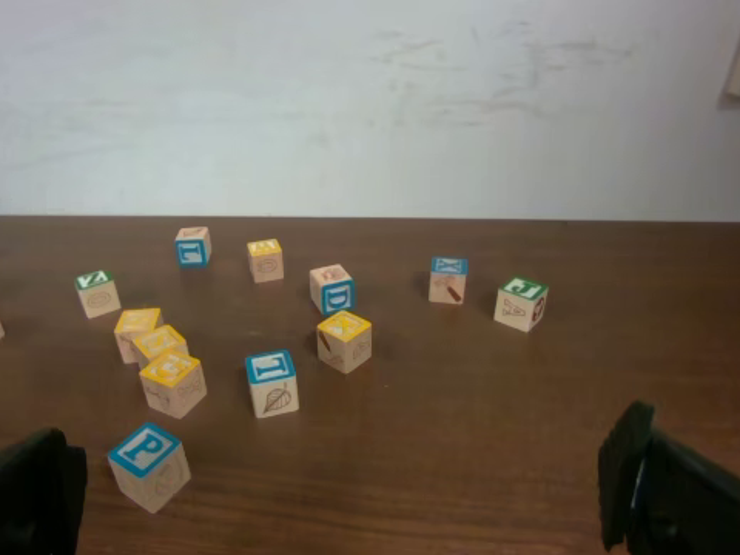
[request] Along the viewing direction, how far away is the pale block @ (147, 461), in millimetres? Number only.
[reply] 270
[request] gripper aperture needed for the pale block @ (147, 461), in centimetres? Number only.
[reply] 4.2
